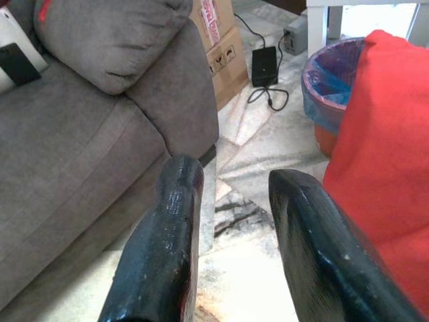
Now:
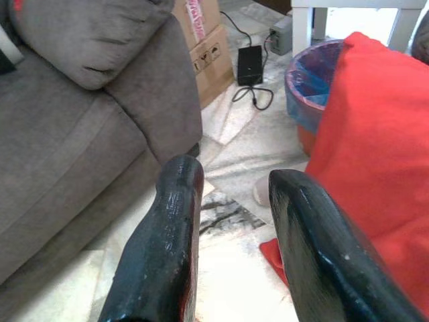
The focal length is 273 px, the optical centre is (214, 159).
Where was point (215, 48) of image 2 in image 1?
[230, 50]
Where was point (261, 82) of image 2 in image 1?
[276, 83]
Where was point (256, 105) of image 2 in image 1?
[271, 106]
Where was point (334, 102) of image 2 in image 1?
[356, 101]
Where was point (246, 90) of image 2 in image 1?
[261, 91]
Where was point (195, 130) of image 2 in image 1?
[212, 132]
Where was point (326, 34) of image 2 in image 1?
[342, 33]
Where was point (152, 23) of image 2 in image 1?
[171, 28]
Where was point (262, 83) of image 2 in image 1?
[277, 84]
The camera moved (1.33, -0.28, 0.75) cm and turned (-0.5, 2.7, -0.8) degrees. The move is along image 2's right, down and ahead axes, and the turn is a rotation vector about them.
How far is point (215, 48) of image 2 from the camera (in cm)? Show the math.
In image 1: (230, 50)
Lens distortion: small
Corrected for the turn = (230, 50) rotated by (0.5, -2.7, 0.8) degrees = (219, 48)
Disparity in x = 219 - 215 = 4 px, too small to triangulate
Depth by eye ≈ 94.5 cm
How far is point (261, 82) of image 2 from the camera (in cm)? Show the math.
In image 1: (276, 83)
Lens distortion: small
Corrected for the turn = (276, 83) rotated by (0.5, -2.7, 0.8) degrees = (264, 82)
Disparity in x = 264 - 261 = 3 px, too small to triangulate
Depth by eye ≈ 106.3 cm
